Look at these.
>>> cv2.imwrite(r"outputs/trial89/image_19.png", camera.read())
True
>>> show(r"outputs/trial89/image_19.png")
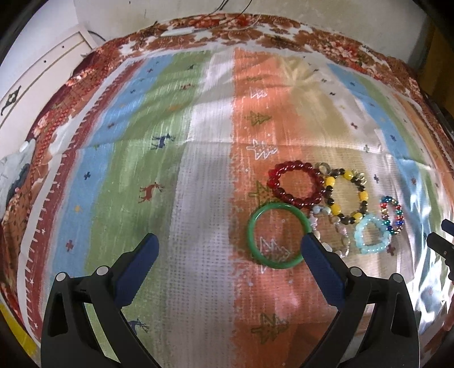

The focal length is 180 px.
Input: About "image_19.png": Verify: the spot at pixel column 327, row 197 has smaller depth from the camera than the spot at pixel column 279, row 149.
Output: Yes.
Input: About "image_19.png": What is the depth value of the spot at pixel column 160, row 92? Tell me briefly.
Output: 30.3 cm or so.
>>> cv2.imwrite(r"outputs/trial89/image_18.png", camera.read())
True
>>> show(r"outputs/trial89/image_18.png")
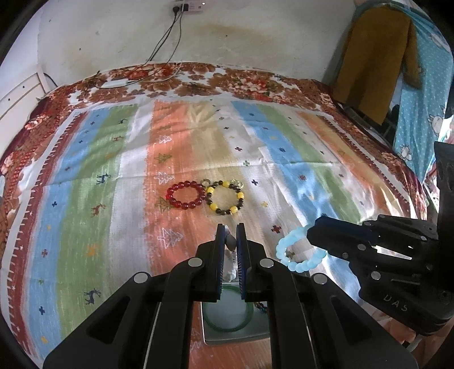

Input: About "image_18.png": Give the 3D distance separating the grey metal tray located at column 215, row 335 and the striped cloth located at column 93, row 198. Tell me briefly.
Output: Best guess: 32.7 cm.
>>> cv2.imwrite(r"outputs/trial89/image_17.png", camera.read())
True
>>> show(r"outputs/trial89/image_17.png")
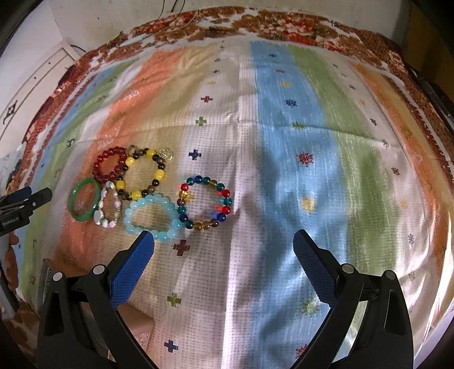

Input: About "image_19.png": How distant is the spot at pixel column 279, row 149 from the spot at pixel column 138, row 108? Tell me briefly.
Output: Straight line: 27.1 cm.
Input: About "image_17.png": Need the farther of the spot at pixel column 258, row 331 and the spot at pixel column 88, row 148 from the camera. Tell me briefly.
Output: The spot at pixel column 88, row 148, I'd say.
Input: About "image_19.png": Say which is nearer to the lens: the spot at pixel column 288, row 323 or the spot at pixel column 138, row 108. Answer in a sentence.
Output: The spot at pixel column 288, row 323 is closest.
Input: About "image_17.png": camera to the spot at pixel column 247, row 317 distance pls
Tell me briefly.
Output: Estimated at 13.6 cm.
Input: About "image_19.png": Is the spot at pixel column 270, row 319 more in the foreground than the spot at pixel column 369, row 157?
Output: Yes.
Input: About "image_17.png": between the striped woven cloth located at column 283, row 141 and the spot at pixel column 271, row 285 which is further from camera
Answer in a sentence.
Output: That would be the striped woven cloth located at column 283, row 141.
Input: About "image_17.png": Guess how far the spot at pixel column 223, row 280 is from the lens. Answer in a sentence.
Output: It's about 15.4 cm away.
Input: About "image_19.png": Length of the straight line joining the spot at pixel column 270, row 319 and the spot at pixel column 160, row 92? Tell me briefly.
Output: roughly 41.4 cm
